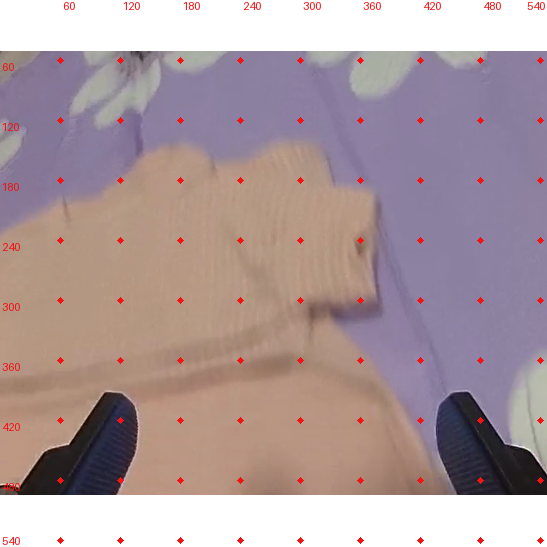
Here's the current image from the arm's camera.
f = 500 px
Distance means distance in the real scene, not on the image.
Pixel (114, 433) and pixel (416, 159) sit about 26.9 cm from each other.
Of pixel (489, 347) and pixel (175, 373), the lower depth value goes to pixel (489, 347).
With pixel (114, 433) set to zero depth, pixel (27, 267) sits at 25.8 cm.
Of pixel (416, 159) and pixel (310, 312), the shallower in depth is pixel (310, 312).
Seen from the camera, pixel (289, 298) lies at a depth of 24.9 cm.
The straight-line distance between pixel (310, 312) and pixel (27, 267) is 23.9 cm.
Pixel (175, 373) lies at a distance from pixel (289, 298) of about 7.1 cm.
